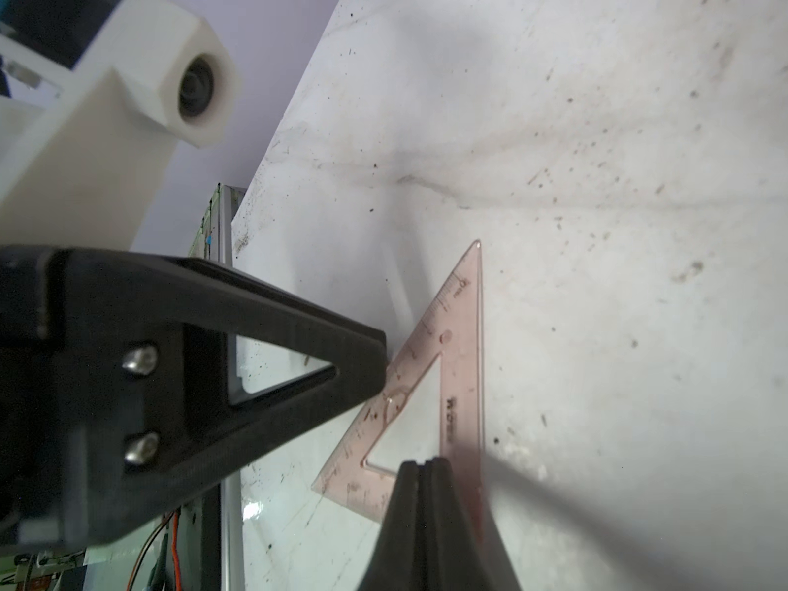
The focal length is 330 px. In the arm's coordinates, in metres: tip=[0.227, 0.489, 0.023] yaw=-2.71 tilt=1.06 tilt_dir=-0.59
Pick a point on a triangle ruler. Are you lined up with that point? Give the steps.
Triangle ruler: at (353, 483)
Going straight down, the gripper lands at: (443, 476)
Offset right in the picture ~ -0.045 m
Offset up in the picture ~ -0.005 m
Picture right, in the arm's axes = (cos(yaw), sin(yaw)) = (cos(-2.71), sin(-2.71)) = (-0.908, -0.418)
Picture up, in the arm's axes = (-sin(yaw), cos(yaw)) = (0.418, -0.908)
Move = offset right * picture right + offset up * picture up = -0.045 * (-0.908, -0.418) + (-0.005) * (0.418, -0.908) = (0.039, 0.023) m
Target = tip + move = (0.227, 0.489) + (0.039, 0.023) = (0.266, 0.512) m
Distance to move = sqrt(0.039**2 + 0.023**2) = 0.045 m
Lined up (within 0.02 m)? 0.045 >= 0.02, so no
